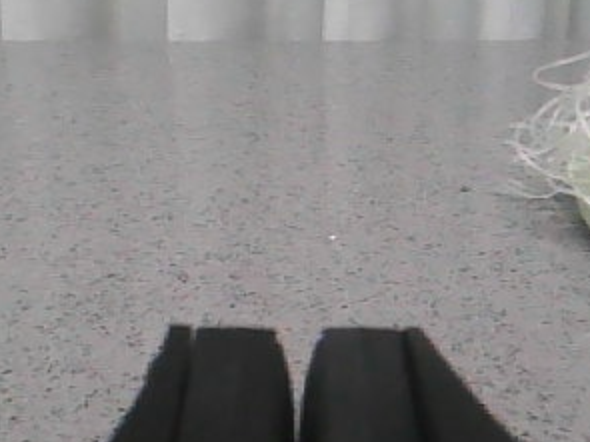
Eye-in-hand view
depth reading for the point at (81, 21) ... 79.4 centimetres.
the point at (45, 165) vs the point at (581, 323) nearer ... The point at (581, 323).
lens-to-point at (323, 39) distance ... 79.2 centimetres.
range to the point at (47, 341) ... 34.0 centimetres.
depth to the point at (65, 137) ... 55.2 centimetres.
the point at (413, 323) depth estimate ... 35.0 centimetres.
